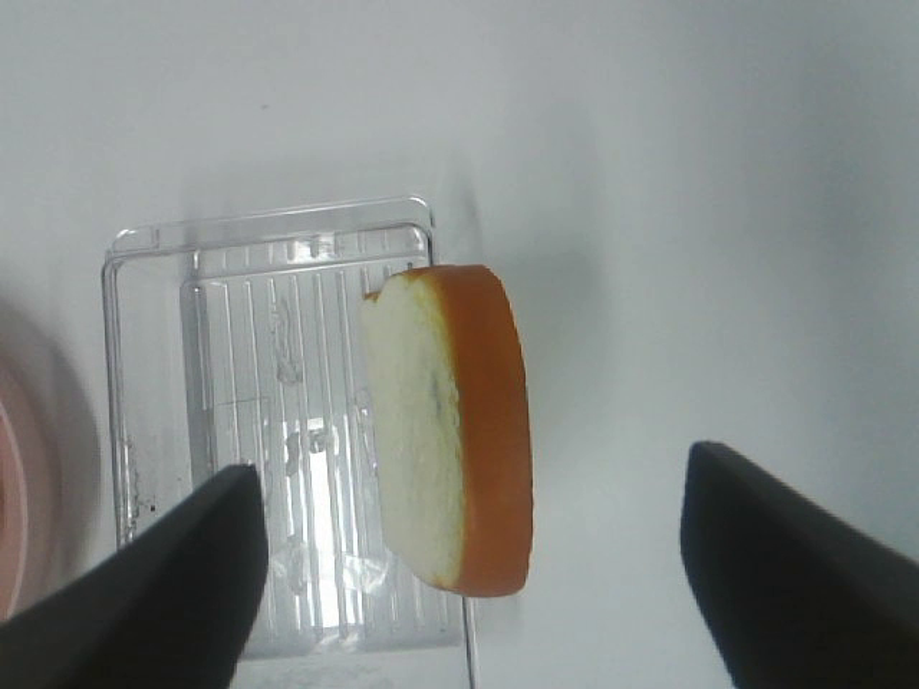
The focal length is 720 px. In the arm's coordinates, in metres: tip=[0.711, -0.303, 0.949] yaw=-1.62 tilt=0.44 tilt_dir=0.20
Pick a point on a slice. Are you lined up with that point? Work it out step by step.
Slice: pixel (445, 362)
Going straight down, the gripper lands at: (484, 456)
Gap right in the image: about -0.011 m
Gap up in the image: about 0.024 m
Image right, in the arm's axes = (cos(yaw), sin(yaw)) = (cos(-1.62), sin(-1.62)) = (-0.049, -0.999)
Image up, in the arm's axes = (-sin(yaw), cos(yaw)) = (0.999, -0.049)
Move = gap right * image right + gap up * image up = -0.011 * (-0.049, -0.999) + 0.024 * (0.999, -0.049) = (0.025, 0.010) m
Target = tip + move = (0.711, -0.303) + (0.025, 0.010) = (0.736, -0.293) m
Distance to move = sqrt(0.025^2 + 0.010^2) = 0.027 m
Lined up (within 0.02 m)? 0.027 >= 0.02, so no
